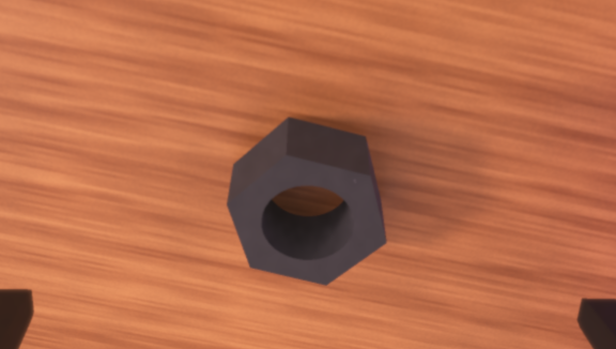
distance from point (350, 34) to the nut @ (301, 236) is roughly 5.0 cm
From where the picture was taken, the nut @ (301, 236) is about 18.0 cm away.
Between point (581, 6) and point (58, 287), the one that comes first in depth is point (581, 6).
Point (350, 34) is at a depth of 16.1 cm.
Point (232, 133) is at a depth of 17.4 cm.
